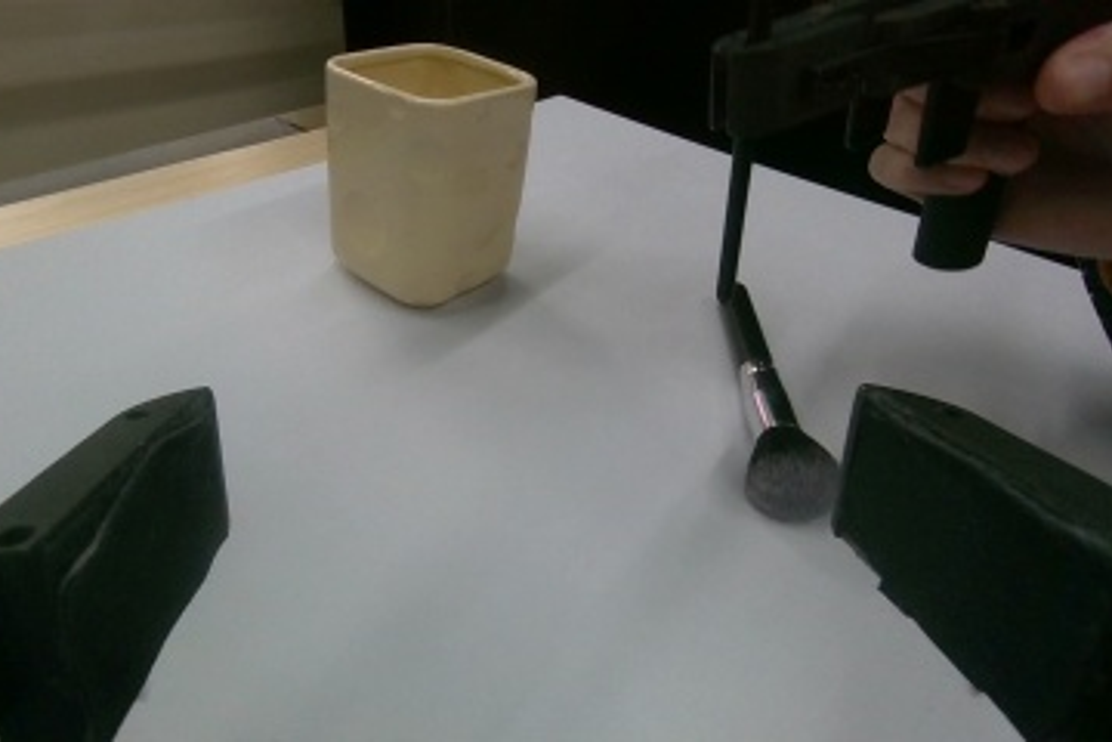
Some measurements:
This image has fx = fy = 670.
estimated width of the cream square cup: 9.6 centimetres
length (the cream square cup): 13.9 centimetres
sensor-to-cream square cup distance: 27.9 centimetres
